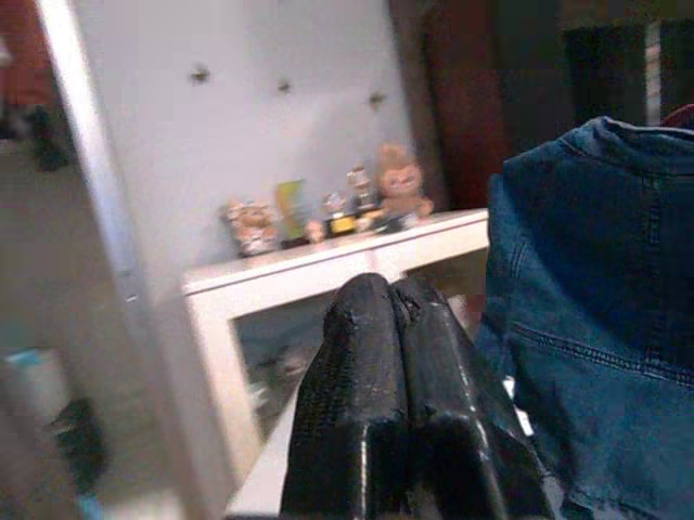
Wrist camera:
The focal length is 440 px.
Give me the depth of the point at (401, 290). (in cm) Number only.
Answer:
8.7
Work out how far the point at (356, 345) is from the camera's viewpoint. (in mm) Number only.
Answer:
67
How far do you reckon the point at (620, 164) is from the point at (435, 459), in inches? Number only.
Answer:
14.3
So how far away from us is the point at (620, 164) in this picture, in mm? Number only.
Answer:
342
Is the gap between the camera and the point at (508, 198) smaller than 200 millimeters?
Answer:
nope
